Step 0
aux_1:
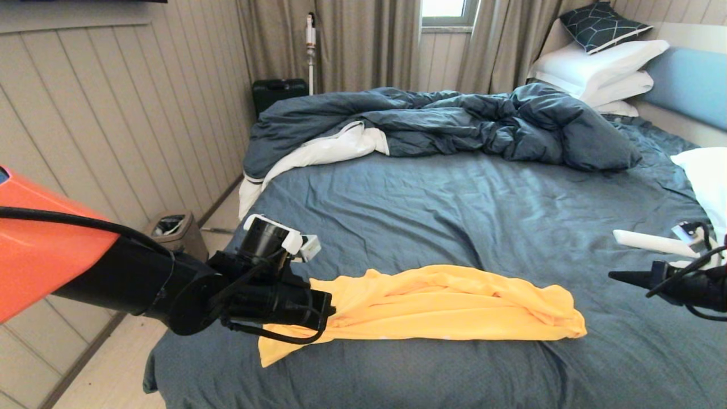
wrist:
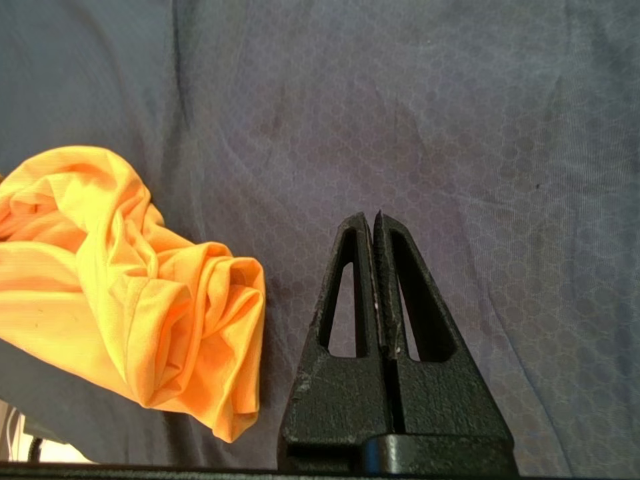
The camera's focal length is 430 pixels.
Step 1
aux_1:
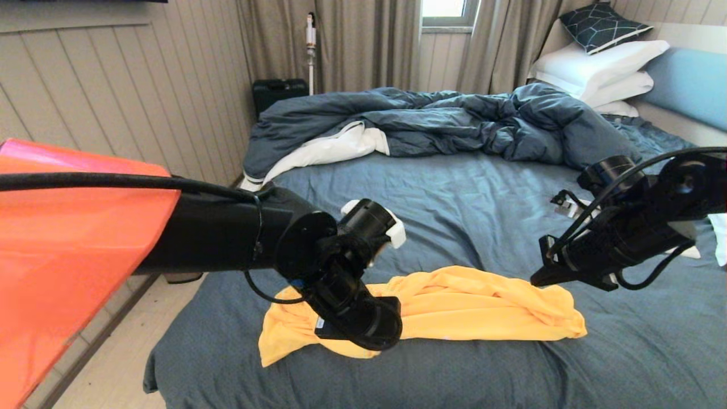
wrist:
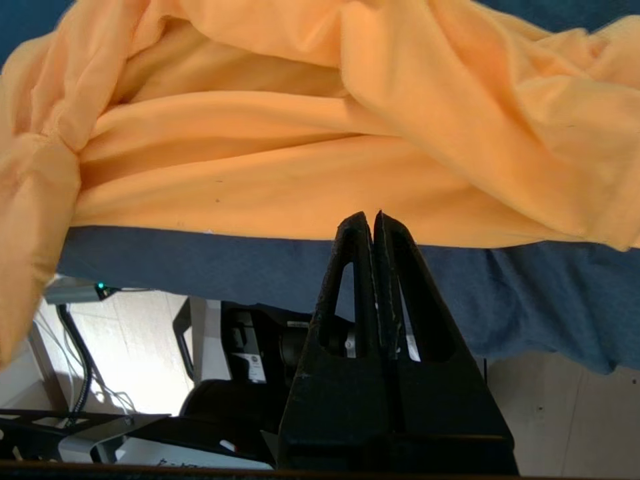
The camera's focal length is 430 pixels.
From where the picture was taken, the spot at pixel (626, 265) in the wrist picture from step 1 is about 20 cm away.
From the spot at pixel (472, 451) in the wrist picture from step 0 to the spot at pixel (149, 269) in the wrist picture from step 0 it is 20 cm.
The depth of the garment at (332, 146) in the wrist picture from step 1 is 21 cm.
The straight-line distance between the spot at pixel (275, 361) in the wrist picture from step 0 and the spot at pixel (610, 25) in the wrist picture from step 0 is 22 cm.
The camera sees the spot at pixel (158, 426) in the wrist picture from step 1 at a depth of 52 cm.
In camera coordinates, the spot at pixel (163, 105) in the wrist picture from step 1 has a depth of 25 cm.
